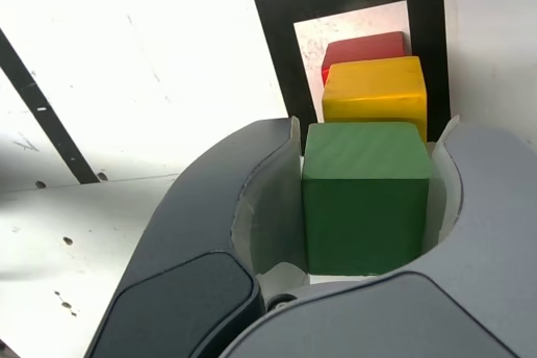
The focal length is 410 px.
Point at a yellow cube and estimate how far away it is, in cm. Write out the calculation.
Pixel: (366, 91)
Opposite edges: (323, 99), (426, 99)
Apparent span = 426 - 323 = 103 px
Real span ≈ 3.9 cm
Distance from the camera = focal length * real span / apparent span = 410 * 3.9 / 103 = 15.5 cm
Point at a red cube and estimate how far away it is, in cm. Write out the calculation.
Pixel: (387, 45)
Opposite edges: (321, 66), (403, 36)
Apparent span = sqrt((403 - 321)^2 + (66 - 36)^2) = 87 px
Real span ≈ 4.6 cm
Distance from the camera = focal length * real span / apparent span = 410 * 4.6 / 87 = 21.7 cm
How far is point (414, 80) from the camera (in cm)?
16.0
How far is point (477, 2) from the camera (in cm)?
20.4
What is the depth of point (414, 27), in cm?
21.6
